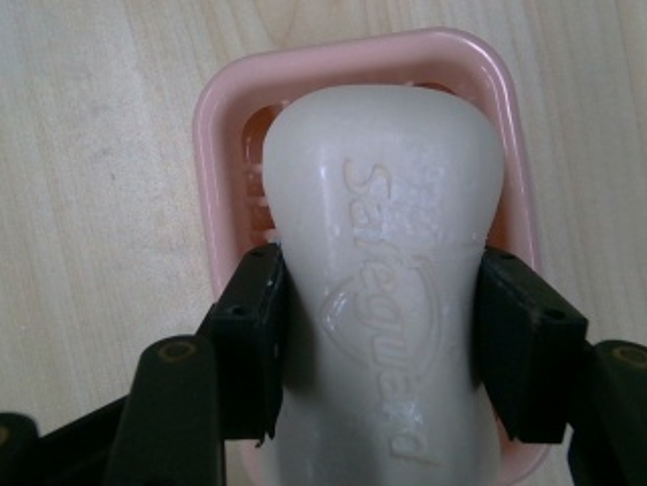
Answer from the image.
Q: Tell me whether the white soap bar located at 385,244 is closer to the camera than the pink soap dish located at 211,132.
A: Yes
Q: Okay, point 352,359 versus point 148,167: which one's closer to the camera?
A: Point 352,359 is nearer the lens.
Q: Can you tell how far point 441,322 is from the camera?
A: I'd estimate 6.9 cm.
